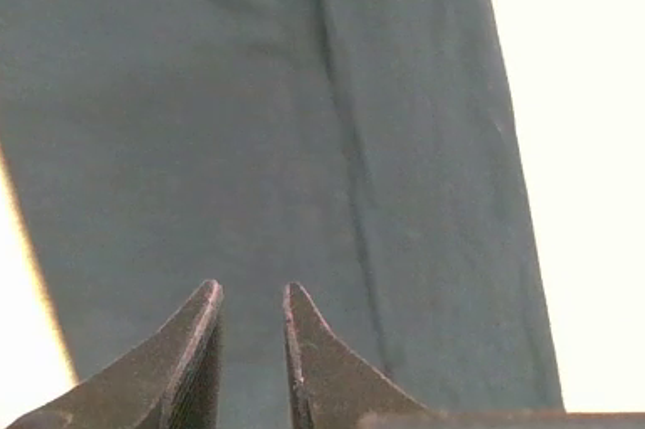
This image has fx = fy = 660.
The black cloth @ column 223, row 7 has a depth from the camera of 0.287 m.
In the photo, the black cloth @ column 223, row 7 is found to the left of the gripper.
